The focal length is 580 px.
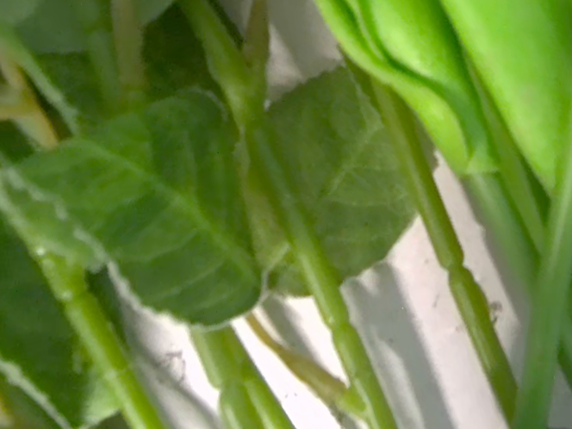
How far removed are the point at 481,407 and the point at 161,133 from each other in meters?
0.073

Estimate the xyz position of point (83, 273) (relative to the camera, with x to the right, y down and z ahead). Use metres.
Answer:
(-0.033, 0.009, 0.124)

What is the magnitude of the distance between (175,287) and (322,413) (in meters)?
0.052

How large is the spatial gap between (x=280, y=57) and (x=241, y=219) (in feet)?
0.119

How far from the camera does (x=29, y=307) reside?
12.3cm

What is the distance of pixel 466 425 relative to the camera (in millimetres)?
114

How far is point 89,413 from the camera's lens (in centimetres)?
12.7

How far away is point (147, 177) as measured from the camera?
0.287ft

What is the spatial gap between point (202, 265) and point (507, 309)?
54 millimetres

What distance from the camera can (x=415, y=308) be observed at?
0.116 metres

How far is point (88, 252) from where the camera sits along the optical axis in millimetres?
82

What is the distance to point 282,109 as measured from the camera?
115 millimetres

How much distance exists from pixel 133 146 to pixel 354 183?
42mm

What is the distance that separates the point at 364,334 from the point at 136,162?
5.7 centimetres

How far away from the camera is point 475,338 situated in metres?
0.103

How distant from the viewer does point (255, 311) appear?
131 mm

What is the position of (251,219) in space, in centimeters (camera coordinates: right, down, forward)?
(-0.5, 0.0, 10.8)

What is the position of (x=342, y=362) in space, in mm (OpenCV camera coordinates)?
(11, 24, 110)
